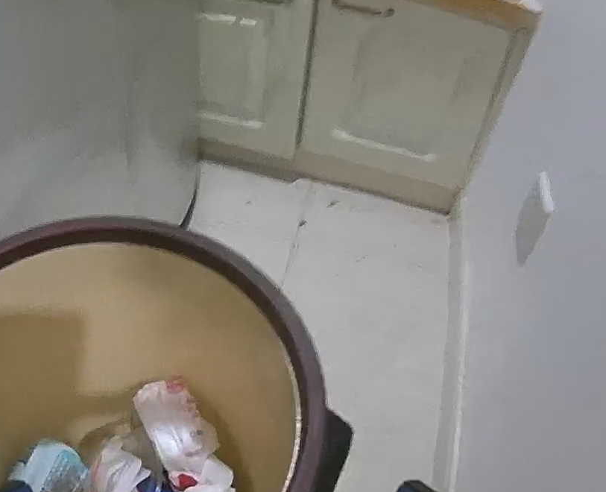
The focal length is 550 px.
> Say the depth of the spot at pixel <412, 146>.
Approx. 1092 millimeters.
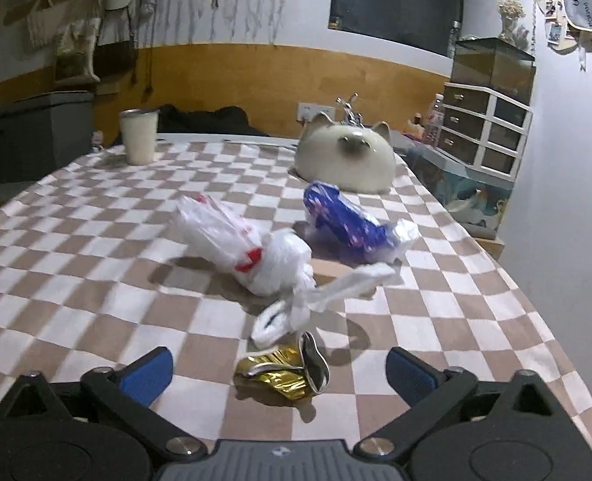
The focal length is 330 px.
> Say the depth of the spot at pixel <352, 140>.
Approx. 506 millimeters.
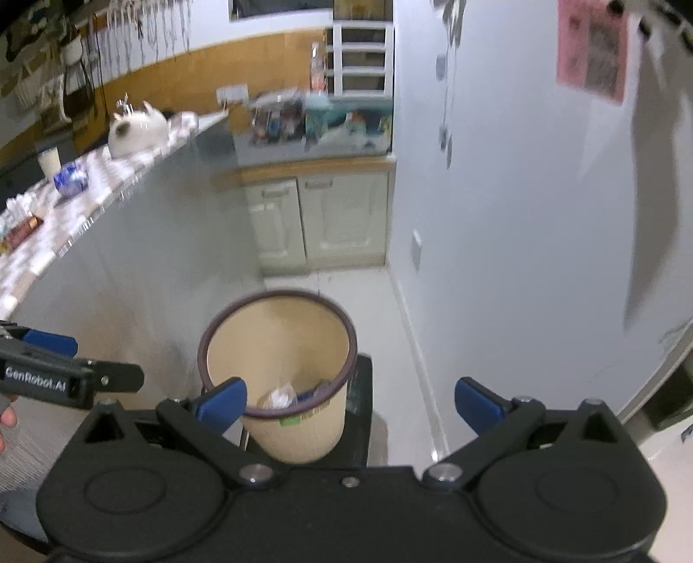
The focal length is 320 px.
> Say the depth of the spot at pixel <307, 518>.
Approx. 44 millimeters.
